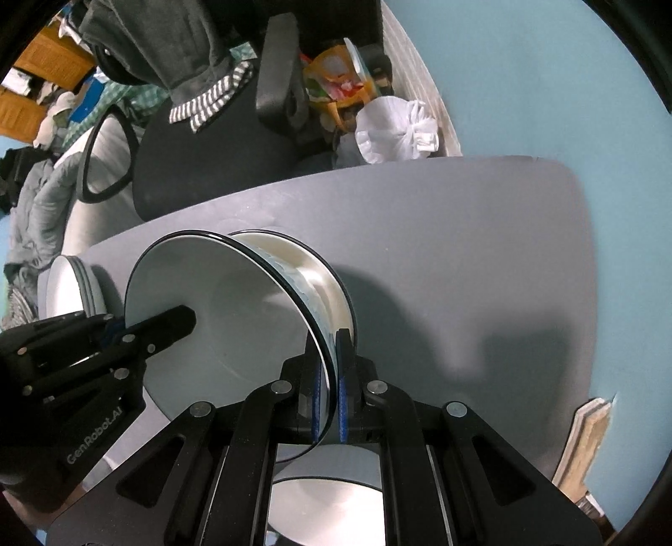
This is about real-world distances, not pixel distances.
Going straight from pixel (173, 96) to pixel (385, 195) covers 67.1 cm.
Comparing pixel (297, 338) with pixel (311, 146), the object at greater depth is pixel (311, 146).
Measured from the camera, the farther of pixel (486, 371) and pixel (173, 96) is pixel (173, 96).
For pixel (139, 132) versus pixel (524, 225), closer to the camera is pixel (524, 225).
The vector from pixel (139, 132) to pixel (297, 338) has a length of 130.9 cm.
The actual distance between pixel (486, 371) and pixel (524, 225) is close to 11.5 cm.
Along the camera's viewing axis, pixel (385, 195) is 17.7 cm out.
